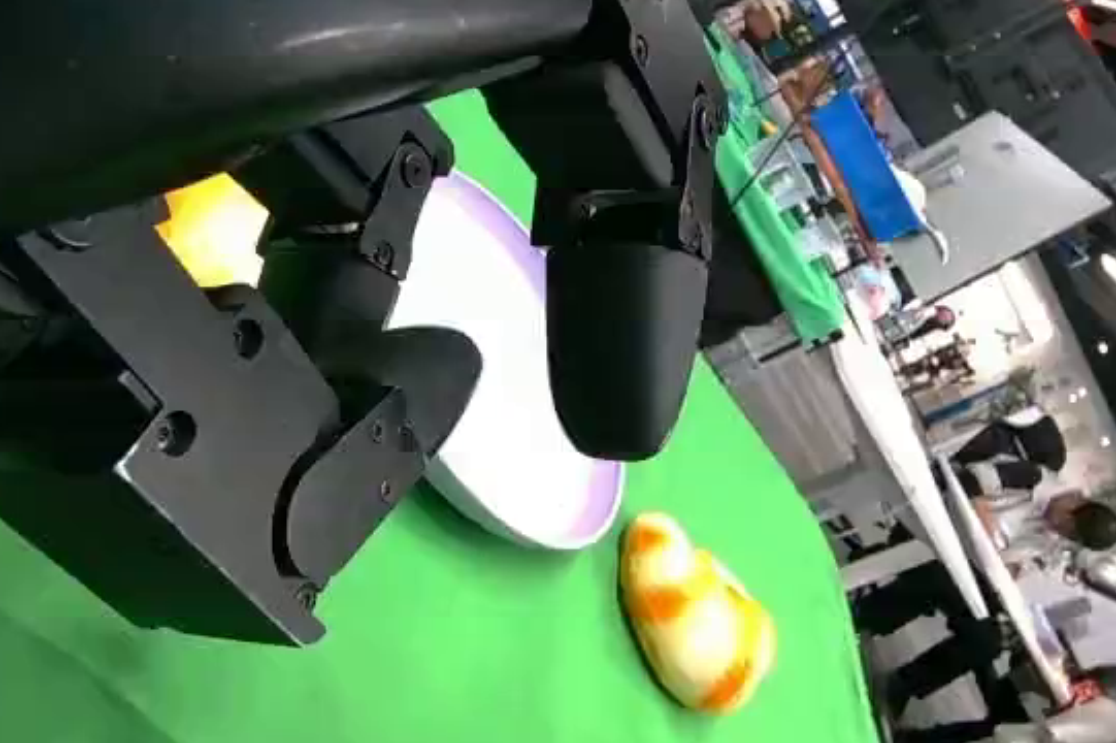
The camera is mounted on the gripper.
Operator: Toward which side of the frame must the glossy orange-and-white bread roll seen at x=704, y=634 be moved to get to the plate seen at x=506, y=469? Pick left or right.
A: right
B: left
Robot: B
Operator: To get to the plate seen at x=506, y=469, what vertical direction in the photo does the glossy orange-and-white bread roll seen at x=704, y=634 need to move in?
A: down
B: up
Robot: B
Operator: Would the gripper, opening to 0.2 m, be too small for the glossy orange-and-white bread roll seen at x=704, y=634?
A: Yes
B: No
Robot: B
